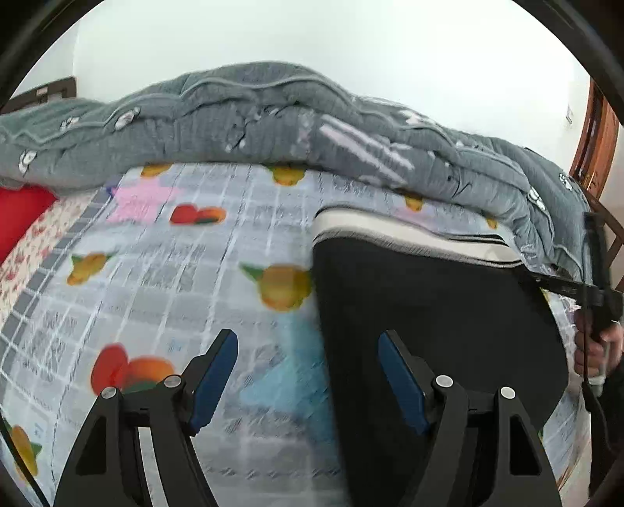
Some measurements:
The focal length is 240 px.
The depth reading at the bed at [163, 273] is 8.4 inches.
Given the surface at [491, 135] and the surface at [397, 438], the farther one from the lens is the surface at [491, 135].
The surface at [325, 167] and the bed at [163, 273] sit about 12.2 inches from each other.
